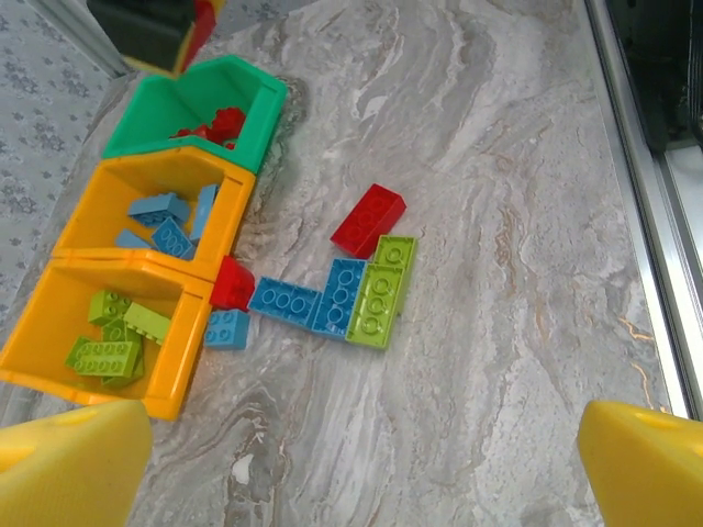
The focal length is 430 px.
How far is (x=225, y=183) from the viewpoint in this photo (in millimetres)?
423

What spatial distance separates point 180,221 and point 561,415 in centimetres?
41.6

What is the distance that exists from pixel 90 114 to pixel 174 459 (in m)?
0.63

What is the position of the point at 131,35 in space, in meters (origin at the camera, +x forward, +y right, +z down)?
(0.284, -0.151, -0.153)

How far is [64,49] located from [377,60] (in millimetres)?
561

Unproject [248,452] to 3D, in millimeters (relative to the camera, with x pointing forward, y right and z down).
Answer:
(339, -85, 149)

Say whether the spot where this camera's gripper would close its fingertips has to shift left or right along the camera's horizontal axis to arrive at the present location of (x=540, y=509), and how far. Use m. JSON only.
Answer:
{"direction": "right", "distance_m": 0.107}

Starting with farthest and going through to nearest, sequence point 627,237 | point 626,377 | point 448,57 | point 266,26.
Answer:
point 266,26
point 448,57
point 627,237
point 626,377

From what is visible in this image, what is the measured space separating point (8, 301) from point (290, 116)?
46.0cm

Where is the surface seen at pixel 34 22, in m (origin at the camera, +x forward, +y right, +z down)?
(0.660, -0.498, -0.374)

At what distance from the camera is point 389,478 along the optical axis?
0.29 m

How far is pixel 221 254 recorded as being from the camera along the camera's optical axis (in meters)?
0.40

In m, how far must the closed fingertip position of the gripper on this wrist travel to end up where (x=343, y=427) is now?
0.24

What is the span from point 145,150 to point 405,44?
0.991 feet

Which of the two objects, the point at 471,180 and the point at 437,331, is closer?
the point at 437,331

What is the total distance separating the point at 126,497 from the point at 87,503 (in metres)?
0.01

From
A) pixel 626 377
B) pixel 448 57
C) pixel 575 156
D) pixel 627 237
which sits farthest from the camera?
pixel 448 57

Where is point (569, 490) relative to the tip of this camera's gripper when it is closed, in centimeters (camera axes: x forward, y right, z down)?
(15.7, 12.3, 9.7)

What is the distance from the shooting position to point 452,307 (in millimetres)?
326

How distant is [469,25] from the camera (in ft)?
1.47

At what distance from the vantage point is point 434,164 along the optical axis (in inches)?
15.33

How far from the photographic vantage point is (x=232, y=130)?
1.663 ft

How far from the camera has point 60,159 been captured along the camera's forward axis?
0.67m

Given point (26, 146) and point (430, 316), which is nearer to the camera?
point (430, 316)

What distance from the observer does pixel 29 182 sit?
62.3 centimetres

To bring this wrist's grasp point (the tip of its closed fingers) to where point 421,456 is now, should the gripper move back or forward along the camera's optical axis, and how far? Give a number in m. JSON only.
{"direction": "forward", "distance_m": 0.196}
